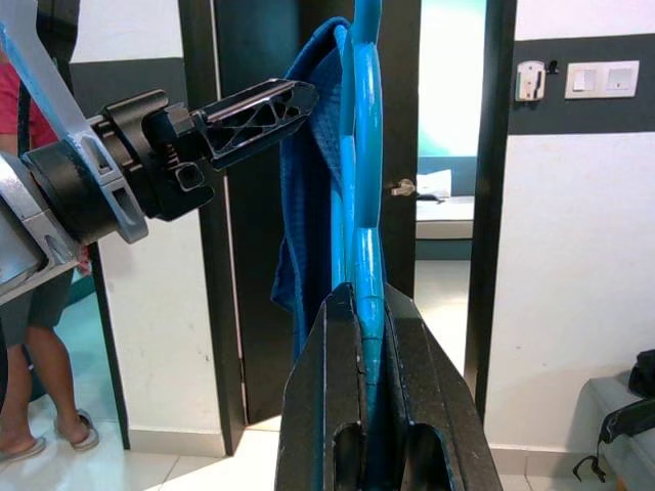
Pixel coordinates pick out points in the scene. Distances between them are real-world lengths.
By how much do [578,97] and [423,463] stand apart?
107.3cm

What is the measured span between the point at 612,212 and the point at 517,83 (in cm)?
37.1

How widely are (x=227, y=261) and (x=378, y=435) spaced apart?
115.8 centimetres

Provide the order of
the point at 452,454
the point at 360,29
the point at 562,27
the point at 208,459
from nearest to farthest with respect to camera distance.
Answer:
the point at 452,454 → the point at 360,29 → the point at 562,27 → the point at 208,459

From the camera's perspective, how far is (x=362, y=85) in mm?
82

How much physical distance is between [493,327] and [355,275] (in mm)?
1056

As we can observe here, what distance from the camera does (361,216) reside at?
8.6cm

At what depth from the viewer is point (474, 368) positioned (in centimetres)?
108.4

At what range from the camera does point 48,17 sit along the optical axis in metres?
0.171

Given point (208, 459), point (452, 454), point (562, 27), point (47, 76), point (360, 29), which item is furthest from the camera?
point (208, 459)

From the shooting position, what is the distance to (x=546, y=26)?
2.956 feet

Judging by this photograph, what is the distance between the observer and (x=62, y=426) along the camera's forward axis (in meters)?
1.363

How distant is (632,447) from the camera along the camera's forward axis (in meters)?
0.868

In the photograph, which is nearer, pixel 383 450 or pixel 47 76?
pixel 383 450

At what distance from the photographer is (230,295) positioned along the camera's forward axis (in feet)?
4.002

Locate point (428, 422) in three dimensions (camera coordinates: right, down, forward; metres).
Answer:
(0.016, 0.029, 0.064)

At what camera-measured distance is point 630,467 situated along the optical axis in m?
0.889

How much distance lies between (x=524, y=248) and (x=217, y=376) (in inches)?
35.78

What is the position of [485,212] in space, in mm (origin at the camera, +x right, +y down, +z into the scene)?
(397, -68, 1034)

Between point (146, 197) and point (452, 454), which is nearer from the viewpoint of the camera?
point (452, 454)

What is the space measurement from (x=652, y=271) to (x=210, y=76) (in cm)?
116.9

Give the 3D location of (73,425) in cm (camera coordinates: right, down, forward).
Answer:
(-84.7, 61.9, 136.9)
